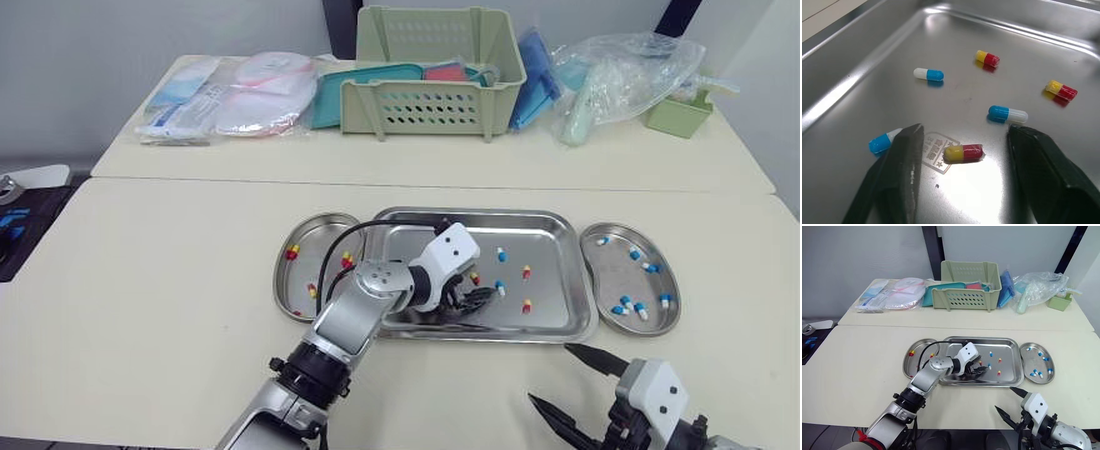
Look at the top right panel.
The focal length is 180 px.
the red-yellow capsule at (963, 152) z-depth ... 9.2 cm.
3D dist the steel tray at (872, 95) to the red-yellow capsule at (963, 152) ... 6.9 cm.
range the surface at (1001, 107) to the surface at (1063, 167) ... 4.9 cm.
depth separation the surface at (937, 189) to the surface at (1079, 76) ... 4.3 cm.
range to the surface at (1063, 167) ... 6.4 cm.
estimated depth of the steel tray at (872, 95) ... 11.7 cm.
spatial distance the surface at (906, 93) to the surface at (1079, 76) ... 12.2 cm.
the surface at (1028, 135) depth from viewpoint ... 8.9 cm.
